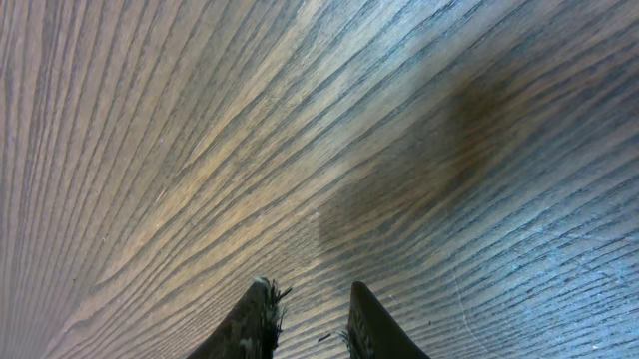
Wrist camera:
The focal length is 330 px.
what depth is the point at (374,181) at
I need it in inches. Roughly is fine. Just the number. 4
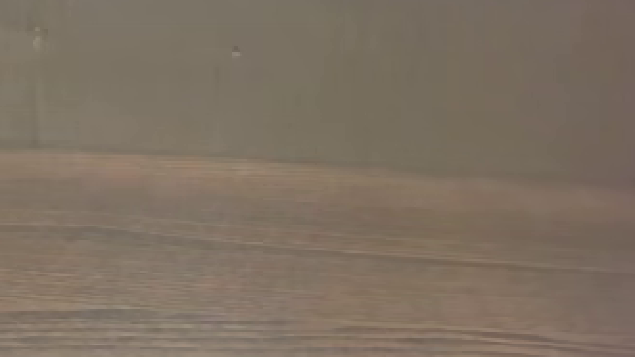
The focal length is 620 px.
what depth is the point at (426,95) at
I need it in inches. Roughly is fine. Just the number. 25
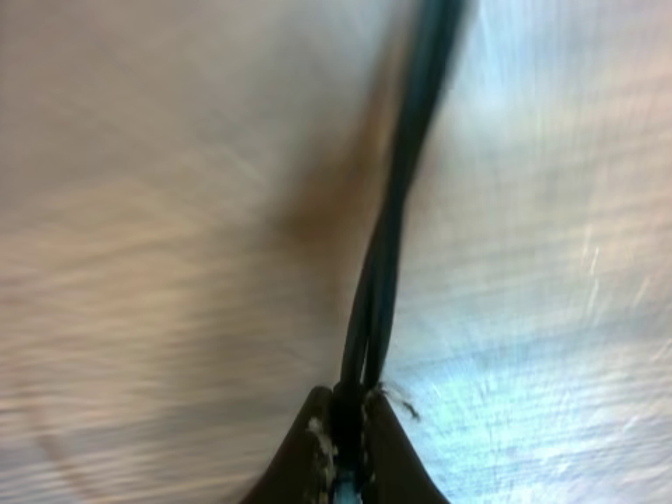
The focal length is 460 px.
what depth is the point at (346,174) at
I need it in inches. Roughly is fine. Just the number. 5
